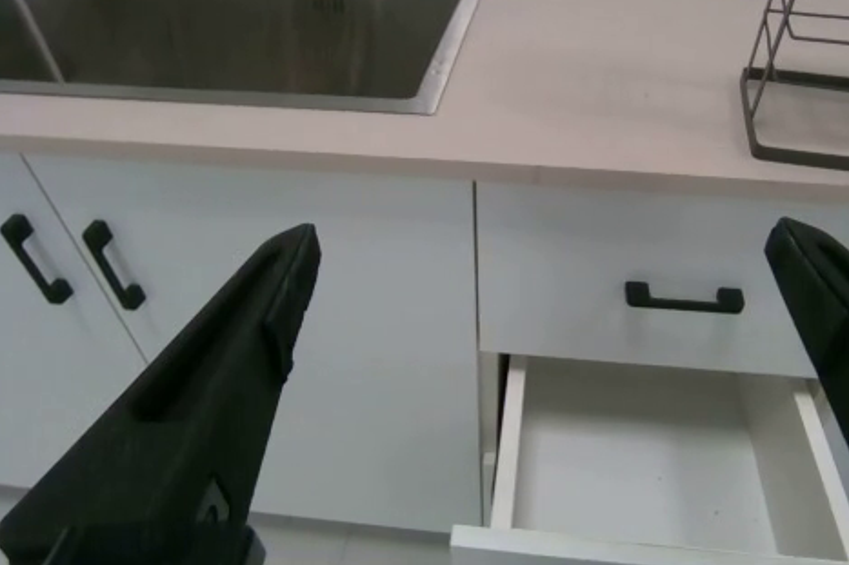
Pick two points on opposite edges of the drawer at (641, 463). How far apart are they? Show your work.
Actual size ≈ 32.3 cm
Edge pixels: (497, 463), (833, 463)
Apparent size = 833 - 497 = 336 px
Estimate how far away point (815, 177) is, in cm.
43.6
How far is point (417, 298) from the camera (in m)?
0.561
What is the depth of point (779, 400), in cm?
65.9
